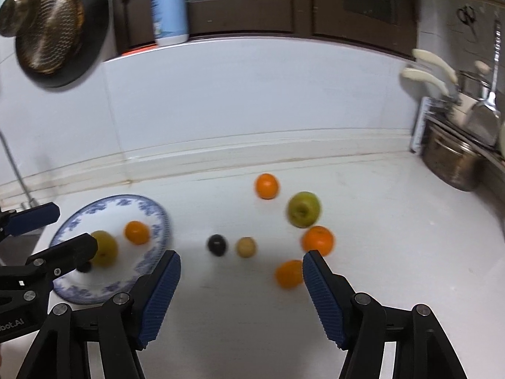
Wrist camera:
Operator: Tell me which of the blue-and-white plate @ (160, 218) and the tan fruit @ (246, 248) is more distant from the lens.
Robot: the blue-and-white plate
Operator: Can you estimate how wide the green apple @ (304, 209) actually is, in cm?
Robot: about 4.7 centimetres
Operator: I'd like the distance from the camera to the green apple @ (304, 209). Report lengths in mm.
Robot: about 291 millimetres
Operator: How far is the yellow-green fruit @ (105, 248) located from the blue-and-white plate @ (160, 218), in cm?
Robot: about 9.9 centimetres
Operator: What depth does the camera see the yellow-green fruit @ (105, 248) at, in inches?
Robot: about 9.6 inches
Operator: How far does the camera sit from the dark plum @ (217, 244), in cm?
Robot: about 27.0 centimetres
